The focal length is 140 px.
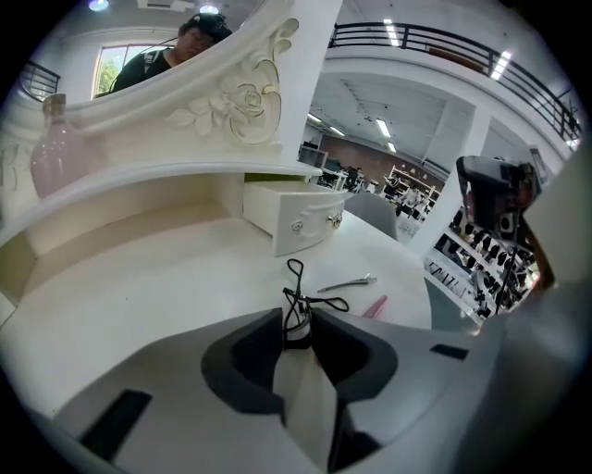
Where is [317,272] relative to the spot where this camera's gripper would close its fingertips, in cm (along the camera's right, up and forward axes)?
(2.0, 1.3, 5.5)

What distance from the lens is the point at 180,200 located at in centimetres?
20.9

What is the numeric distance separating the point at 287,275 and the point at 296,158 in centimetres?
41.0

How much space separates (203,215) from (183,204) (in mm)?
62

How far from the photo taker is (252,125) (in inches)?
8.80

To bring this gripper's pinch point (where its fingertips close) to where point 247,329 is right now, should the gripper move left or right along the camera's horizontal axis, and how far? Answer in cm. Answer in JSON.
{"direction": "left", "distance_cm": 3.5}

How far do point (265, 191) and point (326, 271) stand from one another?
130 mm

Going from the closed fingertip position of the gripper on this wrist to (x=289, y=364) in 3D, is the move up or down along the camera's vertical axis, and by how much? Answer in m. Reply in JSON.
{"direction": "down", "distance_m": 0.036}

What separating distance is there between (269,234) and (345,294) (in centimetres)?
13.1

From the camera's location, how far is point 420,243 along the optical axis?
1.608m

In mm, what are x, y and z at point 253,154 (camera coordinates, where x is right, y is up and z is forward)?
(-88, 184, 266)

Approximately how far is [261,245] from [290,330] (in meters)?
0.111

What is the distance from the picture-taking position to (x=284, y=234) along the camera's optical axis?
16.0 cm

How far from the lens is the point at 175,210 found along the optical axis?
7.74 inches

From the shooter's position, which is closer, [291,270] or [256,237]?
[291,270]

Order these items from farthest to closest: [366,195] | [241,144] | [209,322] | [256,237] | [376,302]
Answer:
[366,195], [241,144], [256,237], [376,302], [209,322]

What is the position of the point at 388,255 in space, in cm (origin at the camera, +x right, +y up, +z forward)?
(18.8, -3.2, 24.6)

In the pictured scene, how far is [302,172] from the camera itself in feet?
0.719

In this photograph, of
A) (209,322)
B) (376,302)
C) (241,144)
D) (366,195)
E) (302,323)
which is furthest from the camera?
(366,195)

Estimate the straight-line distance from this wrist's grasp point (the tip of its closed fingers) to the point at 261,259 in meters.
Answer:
0.076

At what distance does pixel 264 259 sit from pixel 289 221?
5.4 centimetres

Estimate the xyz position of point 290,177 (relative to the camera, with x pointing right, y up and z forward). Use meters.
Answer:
(-0.008, 0.125, 0.265)

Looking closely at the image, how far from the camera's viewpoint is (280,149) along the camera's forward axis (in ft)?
1.032

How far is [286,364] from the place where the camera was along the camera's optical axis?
0.259 ft

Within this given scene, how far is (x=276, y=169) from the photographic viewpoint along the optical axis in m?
0.181

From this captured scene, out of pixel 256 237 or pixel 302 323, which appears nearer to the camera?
pixel 302 323

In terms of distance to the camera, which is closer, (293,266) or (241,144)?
(293,266)
